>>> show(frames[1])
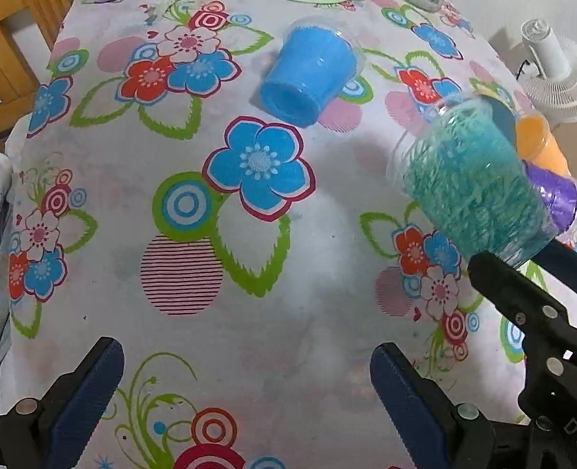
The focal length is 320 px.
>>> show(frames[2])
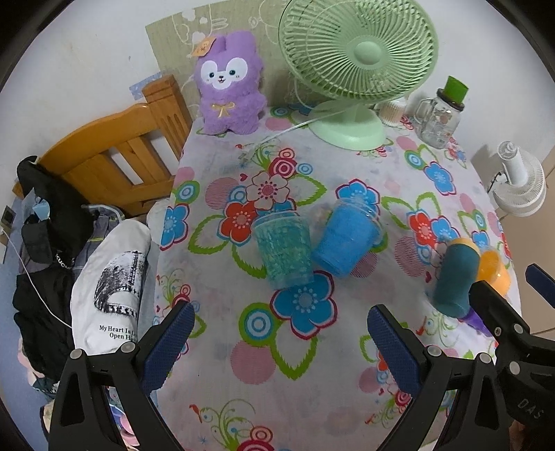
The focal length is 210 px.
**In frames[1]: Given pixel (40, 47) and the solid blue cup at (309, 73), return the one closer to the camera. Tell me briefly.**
The solid blue cup at (309, 73), I think.

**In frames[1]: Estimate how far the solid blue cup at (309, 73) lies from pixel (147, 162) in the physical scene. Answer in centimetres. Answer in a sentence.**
My estimate is 14.6 cm.

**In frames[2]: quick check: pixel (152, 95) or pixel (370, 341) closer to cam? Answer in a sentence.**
Pixel (370, 341) is closer to the camera.

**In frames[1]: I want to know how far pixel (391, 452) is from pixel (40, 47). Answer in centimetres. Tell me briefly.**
roughly 77.0 cm

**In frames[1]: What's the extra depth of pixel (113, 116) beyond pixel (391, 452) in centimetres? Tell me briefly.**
Roughly 5.7 cm farther from the camera.

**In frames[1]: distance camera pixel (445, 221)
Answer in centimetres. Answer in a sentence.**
I'd estimate 14.1 cm.

